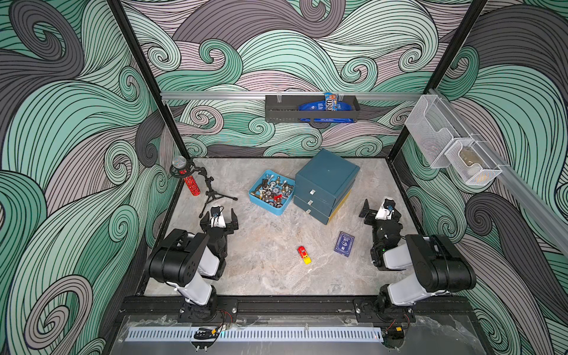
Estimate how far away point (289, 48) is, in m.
0.83
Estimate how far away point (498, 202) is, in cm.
66.8
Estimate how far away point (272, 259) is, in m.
0.88
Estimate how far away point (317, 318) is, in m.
0.73
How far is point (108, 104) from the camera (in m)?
0.71
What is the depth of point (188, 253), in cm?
48.8
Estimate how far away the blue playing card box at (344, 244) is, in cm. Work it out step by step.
Edge pixels: (341, 254), (347, 233)
Real size ≈ 9.2 cm
Apparent size = √((347 − 341)² + (254 − 233)²) = 22 px
Focal length ≈ 210 px
Distance = focal length × real size ÷ apparent size = 210 × 9.2 ÷ 22 = 87.8 cm
